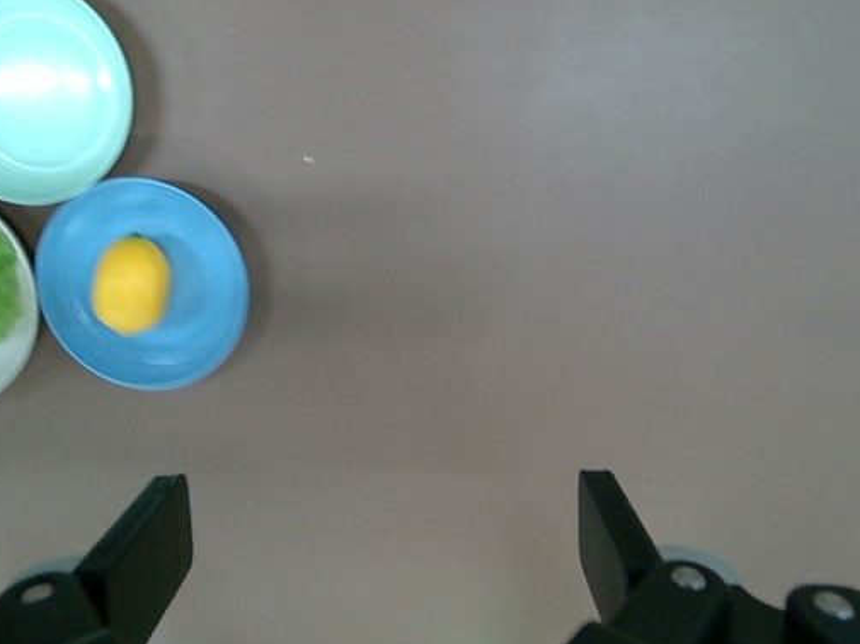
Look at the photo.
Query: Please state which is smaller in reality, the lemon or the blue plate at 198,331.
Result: The lemon
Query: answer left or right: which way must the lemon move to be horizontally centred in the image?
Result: Right
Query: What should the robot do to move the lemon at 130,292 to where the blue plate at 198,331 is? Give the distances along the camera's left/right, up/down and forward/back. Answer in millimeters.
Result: 39 millimeters to the right, 41 millimeters down and 55 millimeters forward
